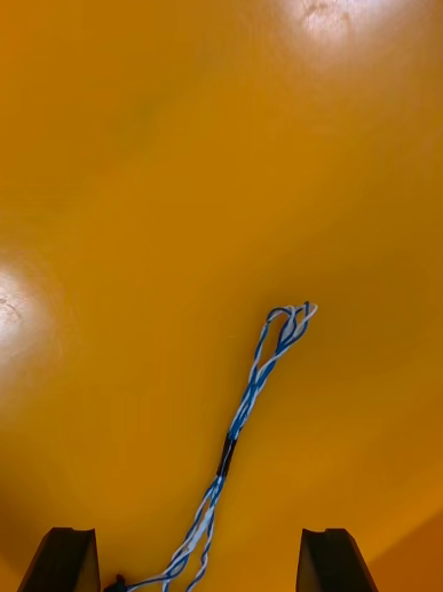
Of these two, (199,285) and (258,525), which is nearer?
(199,285)

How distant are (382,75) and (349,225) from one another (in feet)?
0.168

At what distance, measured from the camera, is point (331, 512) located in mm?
190

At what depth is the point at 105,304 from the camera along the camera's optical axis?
166mm

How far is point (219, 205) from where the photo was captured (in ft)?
0.536

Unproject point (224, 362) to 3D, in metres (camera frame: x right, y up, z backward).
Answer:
(0.001, -0.026, -0.174)

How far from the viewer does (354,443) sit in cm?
18.5

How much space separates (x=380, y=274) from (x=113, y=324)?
0.335 feet

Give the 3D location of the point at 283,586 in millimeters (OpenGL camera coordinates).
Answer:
(28, -131, -195)

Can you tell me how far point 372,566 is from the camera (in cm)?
19.7

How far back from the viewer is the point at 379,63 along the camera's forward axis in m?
0.160

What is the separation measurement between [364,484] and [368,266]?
93 mm

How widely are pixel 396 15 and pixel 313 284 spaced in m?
0.094

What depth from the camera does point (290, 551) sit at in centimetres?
19.2

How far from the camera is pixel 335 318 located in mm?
175

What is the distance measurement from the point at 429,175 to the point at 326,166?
3.8 centimetres

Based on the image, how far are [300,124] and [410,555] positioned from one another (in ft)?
0.597

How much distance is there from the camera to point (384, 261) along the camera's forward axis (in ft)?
0.567

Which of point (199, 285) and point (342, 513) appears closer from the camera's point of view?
point (199, 285)

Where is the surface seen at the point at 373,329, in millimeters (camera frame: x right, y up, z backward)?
(59, -13, -177)

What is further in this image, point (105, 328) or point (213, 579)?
point (213, 579)
